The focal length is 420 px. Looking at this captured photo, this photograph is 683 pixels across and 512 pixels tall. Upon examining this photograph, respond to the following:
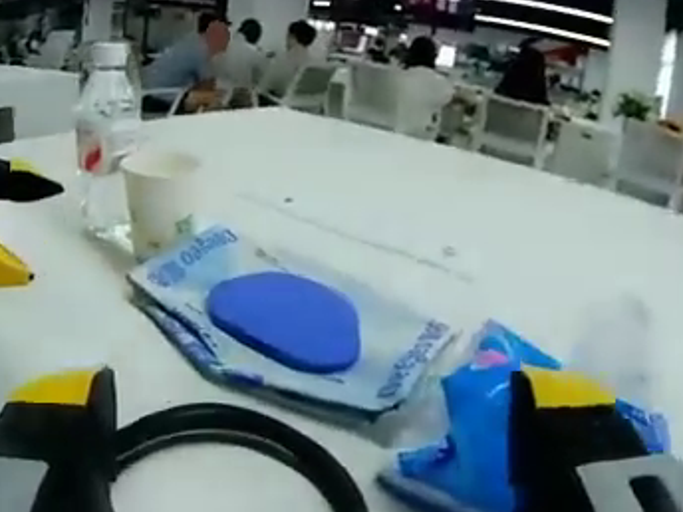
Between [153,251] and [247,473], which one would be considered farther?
[153,251]

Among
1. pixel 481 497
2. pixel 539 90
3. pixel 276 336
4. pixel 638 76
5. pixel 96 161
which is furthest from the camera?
pixel 638 76

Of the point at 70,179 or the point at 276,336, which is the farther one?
the point at 70,179

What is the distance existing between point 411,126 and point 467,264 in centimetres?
251.2

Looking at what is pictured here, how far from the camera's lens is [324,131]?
0.90m

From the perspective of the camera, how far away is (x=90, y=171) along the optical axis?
31.7 centimetres

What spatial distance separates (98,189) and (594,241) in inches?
23.88

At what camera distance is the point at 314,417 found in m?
0.22

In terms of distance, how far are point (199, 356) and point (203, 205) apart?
0.26 m

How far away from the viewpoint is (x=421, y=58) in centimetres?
283.3

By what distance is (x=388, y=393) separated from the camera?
0.22 m

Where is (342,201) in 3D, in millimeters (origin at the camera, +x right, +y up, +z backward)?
(2, 68, -524)

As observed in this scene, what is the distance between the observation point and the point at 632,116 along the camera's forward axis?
9.229ft

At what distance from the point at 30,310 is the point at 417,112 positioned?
9.185 ft

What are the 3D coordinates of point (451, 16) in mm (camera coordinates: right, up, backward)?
(1012, 2031, -3153)

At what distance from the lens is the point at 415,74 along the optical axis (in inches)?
103.20

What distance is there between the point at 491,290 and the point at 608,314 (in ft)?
0.41

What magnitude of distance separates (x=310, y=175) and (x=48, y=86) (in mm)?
1872

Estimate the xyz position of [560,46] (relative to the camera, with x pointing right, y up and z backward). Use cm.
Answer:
(299.9, 261.2, -453.9)

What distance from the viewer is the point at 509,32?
4696mm

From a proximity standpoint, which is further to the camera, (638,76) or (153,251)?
(638,76)

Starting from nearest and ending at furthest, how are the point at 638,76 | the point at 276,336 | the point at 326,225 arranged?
1. the point at 276,336
2. the point at 326,225
3. the point at 638,76

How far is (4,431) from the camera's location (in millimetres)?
63
